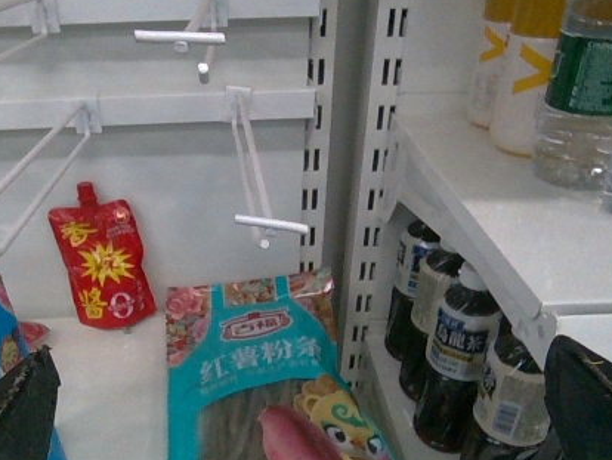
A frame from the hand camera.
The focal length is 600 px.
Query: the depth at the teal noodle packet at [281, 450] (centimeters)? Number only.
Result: 48.9
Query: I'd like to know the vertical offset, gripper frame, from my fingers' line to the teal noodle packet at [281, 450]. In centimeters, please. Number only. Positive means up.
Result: -32.6
